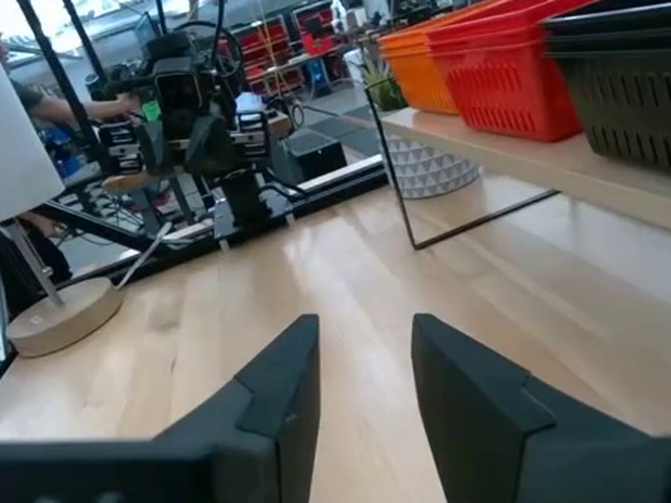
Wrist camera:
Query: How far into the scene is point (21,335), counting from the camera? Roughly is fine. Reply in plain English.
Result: The depth at point (21,335) is 0.57m.
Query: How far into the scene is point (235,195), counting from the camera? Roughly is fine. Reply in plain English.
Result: Relative to the camera, point (235,195) sits at a depth of 0.72m.
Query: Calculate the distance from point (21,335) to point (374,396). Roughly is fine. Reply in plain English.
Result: The distance of point (21,335) from point (374,396) is about 0.46m.
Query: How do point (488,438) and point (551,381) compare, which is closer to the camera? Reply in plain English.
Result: For point (488,438) versus point (551,381), closer to the camera is point (488,438).
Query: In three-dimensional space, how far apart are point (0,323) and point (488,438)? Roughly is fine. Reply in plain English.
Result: The vector from point (0,323) to point (488,438) has a length of 0.70m.
